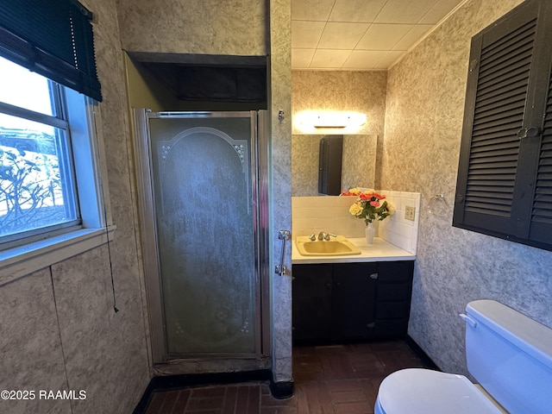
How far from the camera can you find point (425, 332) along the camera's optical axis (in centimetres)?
164

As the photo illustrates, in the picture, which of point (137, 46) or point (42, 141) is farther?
point (137, 46)

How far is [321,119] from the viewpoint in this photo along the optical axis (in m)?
2.08

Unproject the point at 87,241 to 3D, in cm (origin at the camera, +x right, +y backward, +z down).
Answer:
(-87, -97, 16)

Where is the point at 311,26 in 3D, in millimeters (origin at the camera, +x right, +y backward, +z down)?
(252, -1479, -1275)

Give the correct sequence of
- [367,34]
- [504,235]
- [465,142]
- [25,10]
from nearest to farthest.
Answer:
[25,10]
[504,235]
[465,142]
[367,34]

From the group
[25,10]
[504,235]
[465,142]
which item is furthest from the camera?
[465,142]

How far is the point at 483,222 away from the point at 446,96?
0.88 m

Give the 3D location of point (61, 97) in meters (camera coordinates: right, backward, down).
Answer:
(-0.98, -0.96, -0.50)

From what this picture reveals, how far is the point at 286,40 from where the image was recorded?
118 cm

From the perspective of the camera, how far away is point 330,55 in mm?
1815

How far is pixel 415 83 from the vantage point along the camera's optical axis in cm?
171

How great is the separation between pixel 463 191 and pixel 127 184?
2038mm

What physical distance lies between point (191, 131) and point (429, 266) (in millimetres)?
1975

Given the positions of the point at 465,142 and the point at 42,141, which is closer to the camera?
the point at 42,141

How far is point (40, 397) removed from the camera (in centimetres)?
76

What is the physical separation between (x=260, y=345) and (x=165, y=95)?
2079mm

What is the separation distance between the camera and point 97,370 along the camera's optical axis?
1014 mm

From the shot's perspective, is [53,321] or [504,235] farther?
[504,235]

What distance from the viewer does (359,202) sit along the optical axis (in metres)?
2.06

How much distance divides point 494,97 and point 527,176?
1.51 ft

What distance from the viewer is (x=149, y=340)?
1.45 meters

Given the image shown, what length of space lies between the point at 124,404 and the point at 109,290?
26.9 inches
